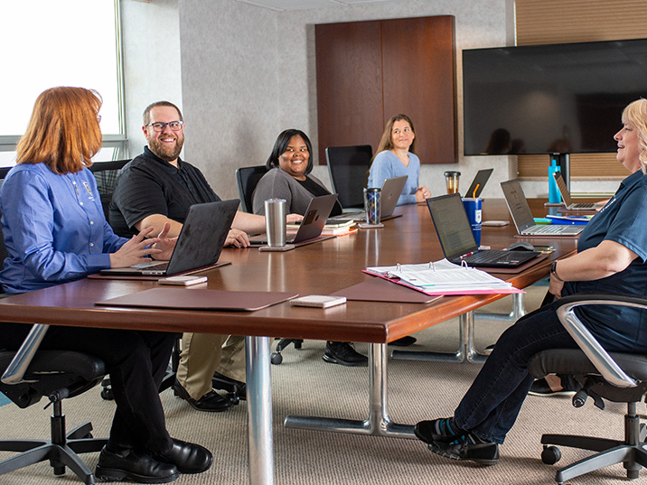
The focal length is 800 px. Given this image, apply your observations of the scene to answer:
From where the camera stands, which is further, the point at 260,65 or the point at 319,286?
the point at 260,65

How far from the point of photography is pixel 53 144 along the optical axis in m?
2.60

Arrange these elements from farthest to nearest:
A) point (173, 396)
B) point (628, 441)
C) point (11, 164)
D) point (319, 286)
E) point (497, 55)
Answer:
point (497, 55), point (11, 164), point (173, 396), point (628, 441), point (319, 286)

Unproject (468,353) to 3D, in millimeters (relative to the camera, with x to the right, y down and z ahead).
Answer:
(717, 550, 3930)

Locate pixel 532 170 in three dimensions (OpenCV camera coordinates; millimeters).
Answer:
(1719, -594, 6503)

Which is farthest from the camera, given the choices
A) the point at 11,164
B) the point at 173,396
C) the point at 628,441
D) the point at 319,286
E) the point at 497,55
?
the point at 497,55

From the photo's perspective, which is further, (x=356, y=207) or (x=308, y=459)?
(x=356, y=207)

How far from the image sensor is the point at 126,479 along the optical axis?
2.60 m

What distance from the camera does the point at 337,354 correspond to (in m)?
4.04

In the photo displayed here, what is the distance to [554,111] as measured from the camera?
5.98 meters

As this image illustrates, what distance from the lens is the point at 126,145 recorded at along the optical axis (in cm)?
579

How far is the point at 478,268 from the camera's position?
230 cm

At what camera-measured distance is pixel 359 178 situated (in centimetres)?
569

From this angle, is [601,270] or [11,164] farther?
[11,164]

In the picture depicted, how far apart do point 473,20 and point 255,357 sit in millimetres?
4953

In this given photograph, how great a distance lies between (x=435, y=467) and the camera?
266 cm

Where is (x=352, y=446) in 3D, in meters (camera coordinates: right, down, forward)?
(0.11, 0.74, 2.89)

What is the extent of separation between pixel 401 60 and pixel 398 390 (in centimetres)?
365

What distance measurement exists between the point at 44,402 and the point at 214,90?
10.2 feet

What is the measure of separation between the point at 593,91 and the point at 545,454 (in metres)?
3.93

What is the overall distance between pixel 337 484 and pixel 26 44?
3.56 m

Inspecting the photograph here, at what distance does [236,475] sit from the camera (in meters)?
2.64

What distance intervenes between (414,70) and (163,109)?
3.34 meters
